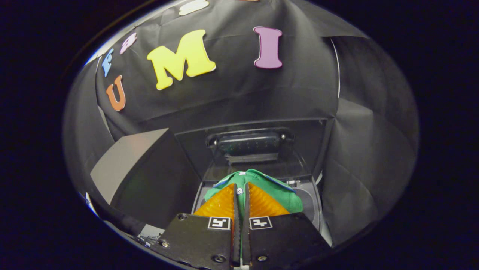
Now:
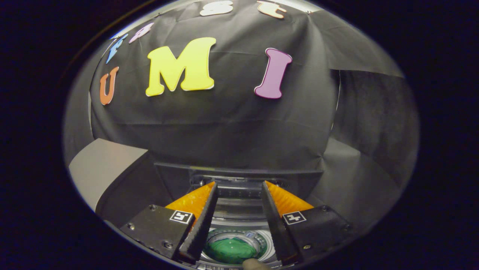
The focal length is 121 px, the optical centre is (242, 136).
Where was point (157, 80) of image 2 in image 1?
[164, 74]
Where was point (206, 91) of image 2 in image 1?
[211, 73]
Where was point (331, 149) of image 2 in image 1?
[343, 109]
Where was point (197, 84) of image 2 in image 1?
[201, 69]
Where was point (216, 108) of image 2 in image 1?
[223, 85]
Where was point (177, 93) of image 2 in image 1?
[185, 81]
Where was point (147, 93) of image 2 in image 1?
[158, 88]
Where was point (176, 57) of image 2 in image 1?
[175, 52]
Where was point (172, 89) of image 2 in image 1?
[180, 78]
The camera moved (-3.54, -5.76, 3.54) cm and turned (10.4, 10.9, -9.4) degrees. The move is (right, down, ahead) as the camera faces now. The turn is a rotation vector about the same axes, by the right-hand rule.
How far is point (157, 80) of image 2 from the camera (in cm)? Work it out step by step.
In image 1: (164, 74)
Lens distortion: too large to triangulate
Depth by eye ≈ 37.8 cm
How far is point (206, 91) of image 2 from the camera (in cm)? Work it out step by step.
In image 1: (211, 73)
Lens distortion: too large to triangulate
Depth by eye ≈ 45.9 cm
